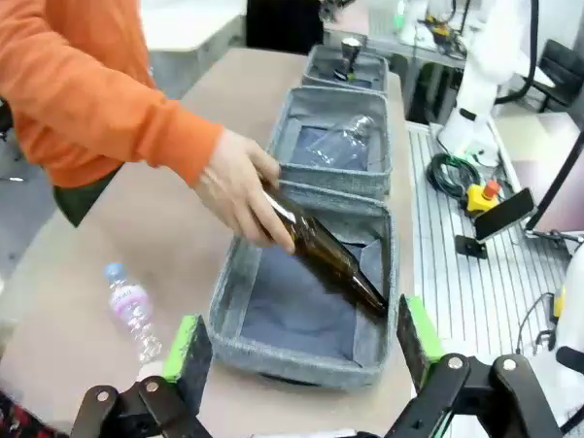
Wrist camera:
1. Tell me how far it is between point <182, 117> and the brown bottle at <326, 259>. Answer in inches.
10.6 inches
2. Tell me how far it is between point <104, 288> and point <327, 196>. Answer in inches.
15.2 inches
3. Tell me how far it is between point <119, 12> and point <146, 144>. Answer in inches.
14.8 inches
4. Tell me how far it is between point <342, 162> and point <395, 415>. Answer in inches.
19.0 inches
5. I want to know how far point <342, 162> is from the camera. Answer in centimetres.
70.7 centimetres
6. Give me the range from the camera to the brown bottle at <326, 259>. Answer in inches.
19.3 inches
